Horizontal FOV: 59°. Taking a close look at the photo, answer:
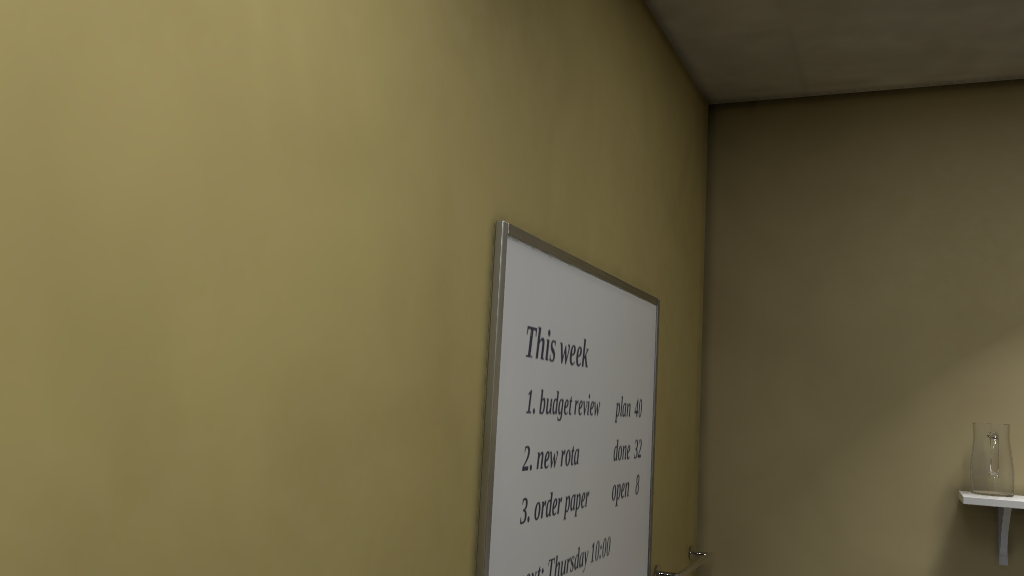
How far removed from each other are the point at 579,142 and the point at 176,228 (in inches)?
48.20

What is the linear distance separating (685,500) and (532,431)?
4.607 ft

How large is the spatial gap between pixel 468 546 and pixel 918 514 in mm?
1929

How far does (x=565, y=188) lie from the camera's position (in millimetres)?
1900

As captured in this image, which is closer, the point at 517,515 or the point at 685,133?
the point at 517,515

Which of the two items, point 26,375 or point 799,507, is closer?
point 26,375

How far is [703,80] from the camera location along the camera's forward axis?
3.045m

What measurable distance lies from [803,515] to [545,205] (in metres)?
1.728

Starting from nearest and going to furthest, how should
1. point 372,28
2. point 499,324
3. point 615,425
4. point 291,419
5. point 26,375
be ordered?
point 26,375 < point 291,419 < point 372,28 < point 499,324 < point 615,425

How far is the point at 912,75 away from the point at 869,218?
18.69 inches

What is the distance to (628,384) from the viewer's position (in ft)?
7.506

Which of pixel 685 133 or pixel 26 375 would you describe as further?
pixel 685 133

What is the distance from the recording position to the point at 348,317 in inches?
45.66

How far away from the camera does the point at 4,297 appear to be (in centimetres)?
71.7

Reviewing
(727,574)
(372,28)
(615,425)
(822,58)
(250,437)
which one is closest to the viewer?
(250,437)

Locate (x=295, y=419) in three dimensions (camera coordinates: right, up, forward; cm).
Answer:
(-25.5, -15.5, 105.9)

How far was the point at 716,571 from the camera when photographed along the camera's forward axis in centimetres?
304.5

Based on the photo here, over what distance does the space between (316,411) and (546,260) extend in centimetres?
76.4

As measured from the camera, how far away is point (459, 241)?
1.449m

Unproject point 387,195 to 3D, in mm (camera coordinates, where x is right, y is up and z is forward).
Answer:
(-173, 128, 1247)

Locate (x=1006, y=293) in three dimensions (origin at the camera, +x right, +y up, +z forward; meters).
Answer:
(1.546, -0.017, 2.814)

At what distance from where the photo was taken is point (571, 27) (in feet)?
6.351

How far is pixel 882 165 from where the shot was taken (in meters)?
3.012
